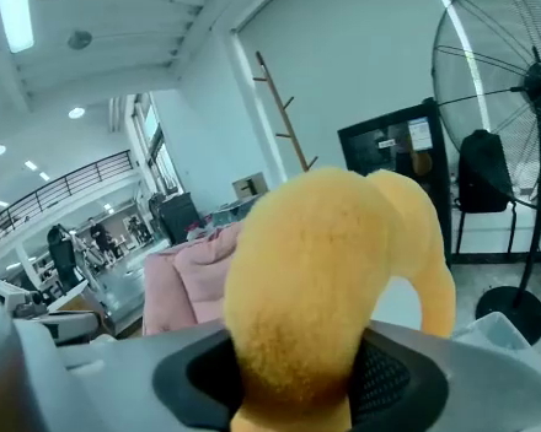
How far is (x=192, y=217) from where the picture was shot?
8.743 ft

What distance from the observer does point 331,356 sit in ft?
0.207

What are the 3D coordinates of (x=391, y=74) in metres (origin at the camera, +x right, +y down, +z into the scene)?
(0.753, -0.960, 0.893)

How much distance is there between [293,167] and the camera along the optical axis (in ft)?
5.883

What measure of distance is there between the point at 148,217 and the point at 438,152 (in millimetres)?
5603

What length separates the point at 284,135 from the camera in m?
1.046

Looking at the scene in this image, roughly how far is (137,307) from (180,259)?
6.111 feet

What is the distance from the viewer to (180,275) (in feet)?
2.191

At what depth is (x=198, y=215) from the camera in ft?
8.960

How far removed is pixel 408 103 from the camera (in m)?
0.907

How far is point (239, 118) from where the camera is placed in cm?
174.5

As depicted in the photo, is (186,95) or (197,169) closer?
(186,95)

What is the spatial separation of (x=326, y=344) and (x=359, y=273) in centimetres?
3.4

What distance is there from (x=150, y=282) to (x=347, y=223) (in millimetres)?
757

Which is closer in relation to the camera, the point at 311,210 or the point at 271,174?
the point at 311,210

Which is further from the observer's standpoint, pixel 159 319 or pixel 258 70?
pixel 258 70

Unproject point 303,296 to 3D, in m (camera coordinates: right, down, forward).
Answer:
(0.012, 0.032, 0.069)

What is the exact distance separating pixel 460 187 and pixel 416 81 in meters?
0.736

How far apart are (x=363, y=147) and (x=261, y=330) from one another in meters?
0.735

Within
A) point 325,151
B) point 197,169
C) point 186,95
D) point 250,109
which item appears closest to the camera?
point 325,151

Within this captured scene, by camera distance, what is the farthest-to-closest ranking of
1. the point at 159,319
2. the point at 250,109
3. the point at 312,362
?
the point at 250,109
the point at 159,319
the point at 312,362

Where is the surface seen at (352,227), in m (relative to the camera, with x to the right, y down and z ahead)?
(0.035, 0.005, 0.075)

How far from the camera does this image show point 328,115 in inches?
52.16
